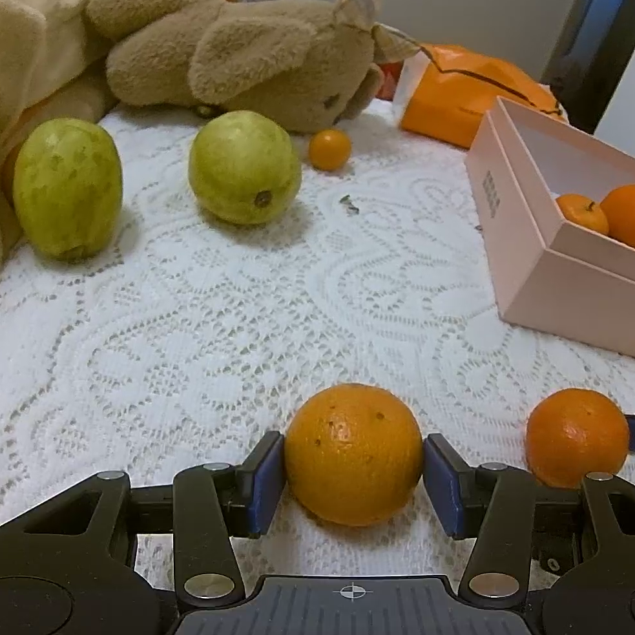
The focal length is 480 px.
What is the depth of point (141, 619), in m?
0.05
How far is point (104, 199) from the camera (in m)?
0.19
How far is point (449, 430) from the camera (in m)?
0.19
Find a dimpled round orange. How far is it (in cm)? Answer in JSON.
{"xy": [353, 453], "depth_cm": 12.8}
